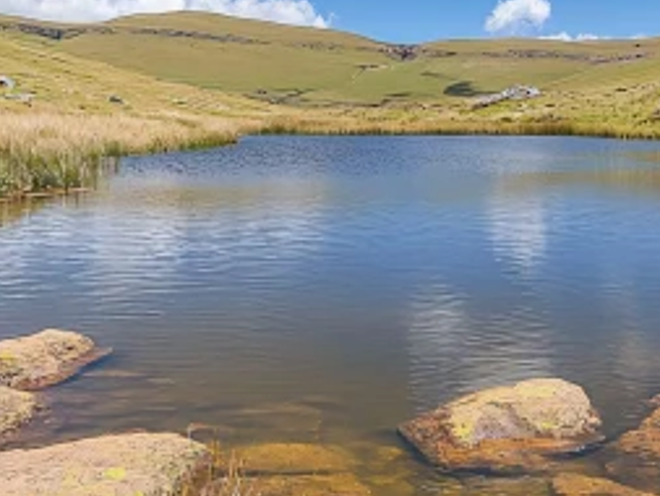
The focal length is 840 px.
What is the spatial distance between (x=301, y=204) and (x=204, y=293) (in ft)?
41.9

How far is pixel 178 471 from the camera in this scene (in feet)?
23.7

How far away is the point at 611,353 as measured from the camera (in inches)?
431

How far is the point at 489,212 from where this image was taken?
25.3m

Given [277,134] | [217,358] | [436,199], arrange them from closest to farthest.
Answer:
[217,358] → [436,199] → [277,134]

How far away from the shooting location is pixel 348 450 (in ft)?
27.0

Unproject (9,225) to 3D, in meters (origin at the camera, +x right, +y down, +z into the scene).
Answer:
(-7.60, -0.59, 22.09)

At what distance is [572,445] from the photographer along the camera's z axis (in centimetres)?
793

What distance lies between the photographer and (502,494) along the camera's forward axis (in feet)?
23.1

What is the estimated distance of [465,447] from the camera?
7948 millimetres

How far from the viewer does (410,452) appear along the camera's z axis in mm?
8113

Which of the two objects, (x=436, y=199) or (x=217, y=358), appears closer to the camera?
(x=217, y=358)

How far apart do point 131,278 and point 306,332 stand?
192 inches

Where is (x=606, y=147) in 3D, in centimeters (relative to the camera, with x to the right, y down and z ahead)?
(1984, -711, 5658)

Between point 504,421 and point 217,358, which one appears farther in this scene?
point 217,358

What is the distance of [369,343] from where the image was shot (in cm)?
1177

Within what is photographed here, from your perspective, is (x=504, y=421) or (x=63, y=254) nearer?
(x=504, y=421)

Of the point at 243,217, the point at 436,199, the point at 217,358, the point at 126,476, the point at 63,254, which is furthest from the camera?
the point at 436,199

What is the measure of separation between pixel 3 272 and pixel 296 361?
25.2 feet

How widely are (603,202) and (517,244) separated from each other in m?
8.95

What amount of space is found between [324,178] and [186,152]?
627 inches

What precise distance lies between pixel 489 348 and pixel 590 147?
1937 inches

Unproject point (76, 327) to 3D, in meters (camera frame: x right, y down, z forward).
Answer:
(-3.46, 1.11, 12.74)
